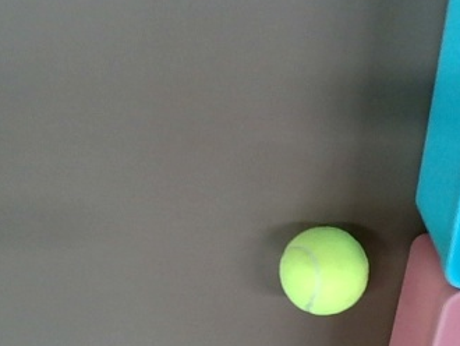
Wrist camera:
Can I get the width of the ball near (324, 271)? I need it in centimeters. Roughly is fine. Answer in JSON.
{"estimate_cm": 7}
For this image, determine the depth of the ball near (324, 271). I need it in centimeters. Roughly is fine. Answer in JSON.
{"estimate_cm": 38}
